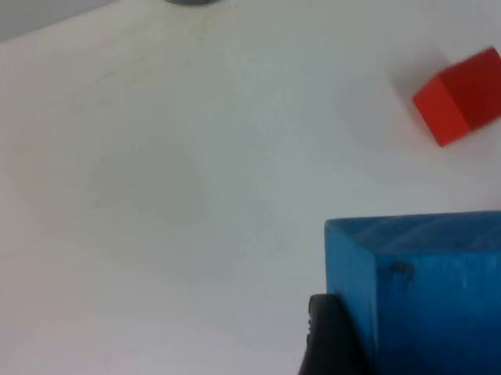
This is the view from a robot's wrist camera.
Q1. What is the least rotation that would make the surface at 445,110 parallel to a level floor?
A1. 89 degrees

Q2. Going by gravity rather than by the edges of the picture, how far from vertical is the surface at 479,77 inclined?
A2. 90 degrees

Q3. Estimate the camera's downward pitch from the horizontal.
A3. 79 degrees

